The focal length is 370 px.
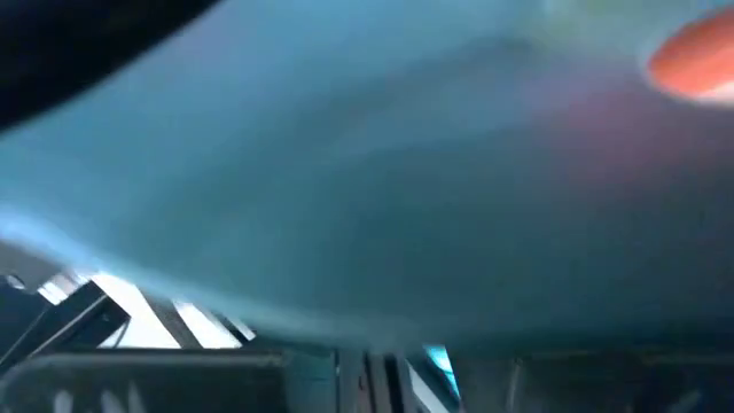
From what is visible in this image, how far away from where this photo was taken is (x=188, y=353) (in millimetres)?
36

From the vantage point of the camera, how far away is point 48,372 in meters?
0.036

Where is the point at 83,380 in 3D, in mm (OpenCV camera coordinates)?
(-28, 17, 36)

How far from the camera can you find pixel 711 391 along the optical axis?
3.7cm

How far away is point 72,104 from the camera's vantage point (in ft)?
0.287

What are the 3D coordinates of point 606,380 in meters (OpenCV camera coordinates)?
(0.027, 0.019, 0.041)

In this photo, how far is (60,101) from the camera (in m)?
0.087

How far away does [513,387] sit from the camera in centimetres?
6.2

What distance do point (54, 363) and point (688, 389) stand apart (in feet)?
0.204

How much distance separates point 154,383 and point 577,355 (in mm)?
49

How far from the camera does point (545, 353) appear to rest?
0.056 meters

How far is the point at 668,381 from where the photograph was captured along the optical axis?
1.43 inches

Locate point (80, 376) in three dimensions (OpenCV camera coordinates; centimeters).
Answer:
(-2.8, 1.6, 3.6)

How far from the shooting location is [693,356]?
0.036 metres
